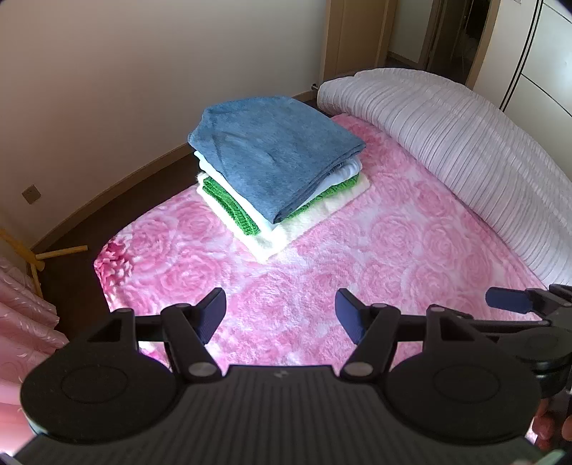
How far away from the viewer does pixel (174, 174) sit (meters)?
Depth: 1.349 meters.
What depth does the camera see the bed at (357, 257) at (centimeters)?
Roughly 52.6 centimeters from the viewpoint.
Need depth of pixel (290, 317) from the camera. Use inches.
Pixel (290, 317) sits about 17.7 inches away.
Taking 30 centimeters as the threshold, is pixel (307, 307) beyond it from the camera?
Yep
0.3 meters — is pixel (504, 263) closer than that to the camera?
Nope
